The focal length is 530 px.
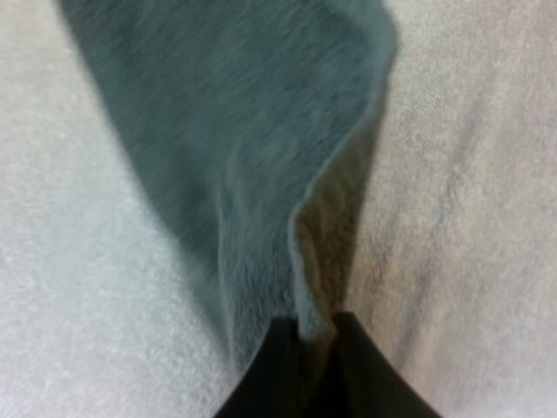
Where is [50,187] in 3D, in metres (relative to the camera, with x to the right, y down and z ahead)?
(-0.184, -0.024, 0.411)

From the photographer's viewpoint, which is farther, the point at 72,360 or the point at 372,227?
the point at 72,360

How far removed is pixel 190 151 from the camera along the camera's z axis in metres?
0.345

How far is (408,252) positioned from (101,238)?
0.225m

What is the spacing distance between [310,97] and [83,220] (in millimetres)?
200

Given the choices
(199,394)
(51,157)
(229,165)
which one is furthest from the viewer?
(51,157)

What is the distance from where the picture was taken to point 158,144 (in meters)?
0.351

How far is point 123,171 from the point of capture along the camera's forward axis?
15.41 inches

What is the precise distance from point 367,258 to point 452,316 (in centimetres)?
6.5

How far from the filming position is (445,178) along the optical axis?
352 mm

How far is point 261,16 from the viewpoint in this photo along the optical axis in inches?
13.56

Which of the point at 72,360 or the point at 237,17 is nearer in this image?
the point at 237,17

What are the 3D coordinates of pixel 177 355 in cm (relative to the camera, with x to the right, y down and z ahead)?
(-8.0, 9.8, 37.8)

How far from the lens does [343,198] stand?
0.304 m

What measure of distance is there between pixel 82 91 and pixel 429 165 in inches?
10.42

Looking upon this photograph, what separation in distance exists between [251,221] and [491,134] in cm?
17.0

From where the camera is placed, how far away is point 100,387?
15.28 inches

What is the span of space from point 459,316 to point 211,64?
0.230 meters

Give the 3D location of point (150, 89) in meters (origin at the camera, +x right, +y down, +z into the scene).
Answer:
(-0.093, -0.087, 0.358)

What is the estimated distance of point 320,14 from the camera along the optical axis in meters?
0.334

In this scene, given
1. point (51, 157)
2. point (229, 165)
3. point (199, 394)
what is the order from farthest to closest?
point (51, 157), point (199, 394), point (229, 165)

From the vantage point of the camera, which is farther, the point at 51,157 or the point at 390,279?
the point at 51,157

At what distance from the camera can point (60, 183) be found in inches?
16.14
